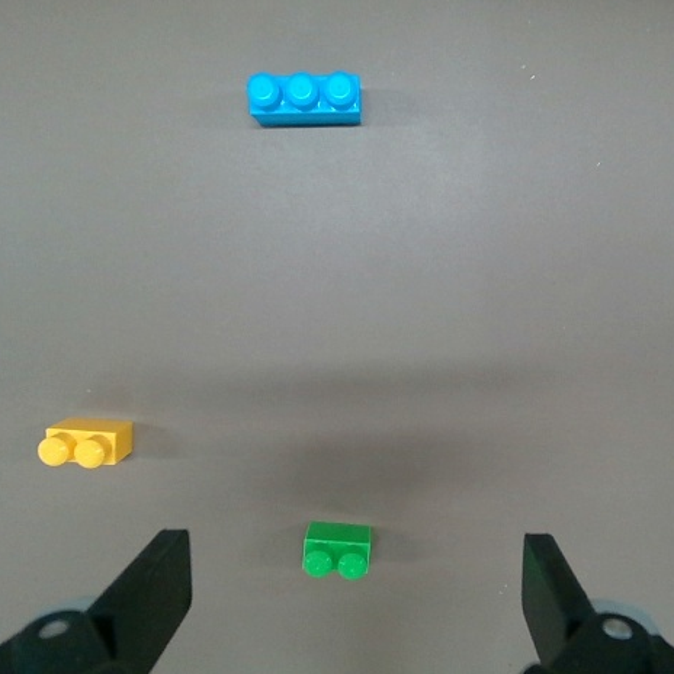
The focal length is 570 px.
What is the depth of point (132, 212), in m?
0.518
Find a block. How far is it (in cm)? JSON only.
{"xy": [301, 99], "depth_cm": 46.1}
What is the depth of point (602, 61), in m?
0.515
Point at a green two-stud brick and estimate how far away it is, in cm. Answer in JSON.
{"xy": [334, 546], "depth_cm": 53.0}
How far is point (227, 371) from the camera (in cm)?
54.1
